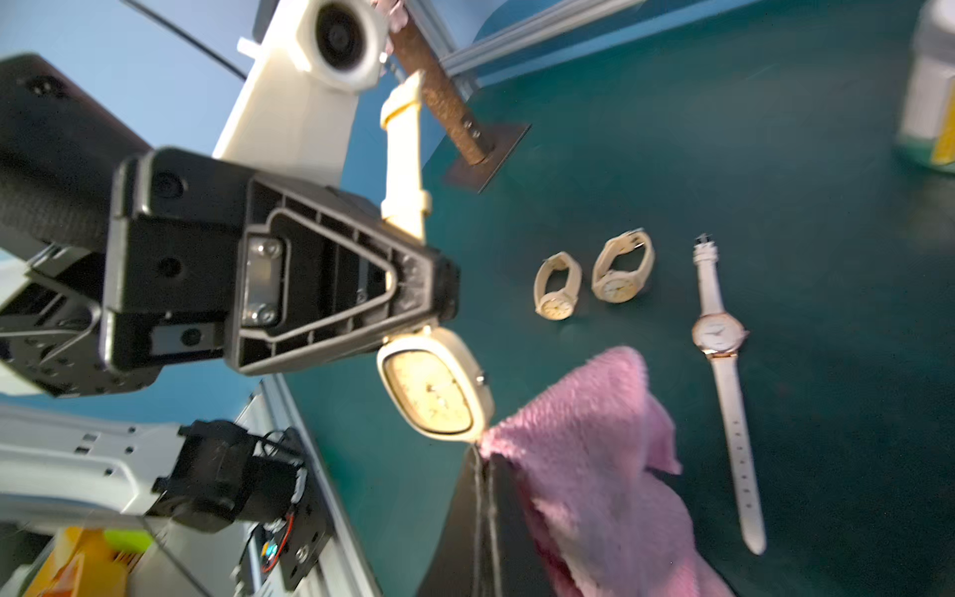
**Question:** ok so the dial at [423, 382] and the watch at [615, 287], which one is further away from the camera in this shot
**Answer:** The watch.

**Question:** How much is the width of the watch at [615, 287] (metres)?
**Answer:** 0.050 m.

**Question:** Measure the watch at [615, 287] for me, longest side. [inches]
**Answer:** 3.0 in.

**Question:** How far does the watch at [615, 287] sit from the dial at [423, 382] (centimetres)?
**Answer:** 24.9 cm.

